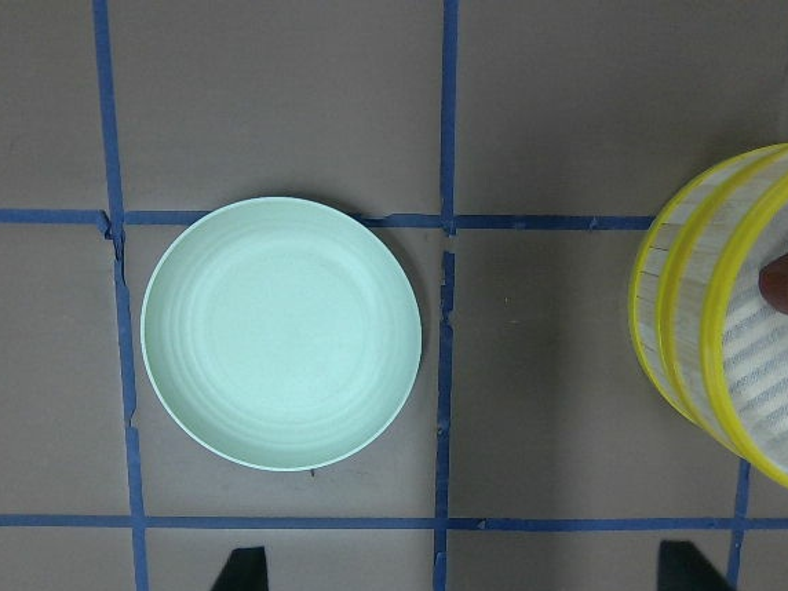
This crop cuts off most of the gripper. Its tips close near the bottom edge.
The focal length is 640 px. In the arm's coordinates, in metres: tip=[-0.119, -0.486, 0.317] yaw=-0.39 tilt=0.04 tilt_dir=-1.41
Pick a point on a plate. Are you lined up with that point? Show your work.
Plate: at (281, 351)
Where the gripper would land: (420, 350)
Offset right in the image ≈ -0.104 m
Offset up in the image ≈ -0.002 m
Image right, in the arm's axes = (cos(yaw), sin(yaw)) = (cos(-0.39), sin(-0.39)) = (0.925, -0.380)
Image up, in the arm's axes = (-sin(yaw), cos(yaw)) = (0.380, 0.925)
Move = offset right × image right + offset up × image up = -0.104 × (0.925, -0.380) + (-0.002) × (0.380, 0.925) = (-0.097, 0.038) m
New position = tip + move = (-0.119, -0.486) + (-0.097, 0.038) = (-0.216, -0.448) m
Distance to move = √((-0.097)² + 0.038²) = 0.104 m
Lined up (within 0.02 m)? 0.104 ≥ 0.02, so no
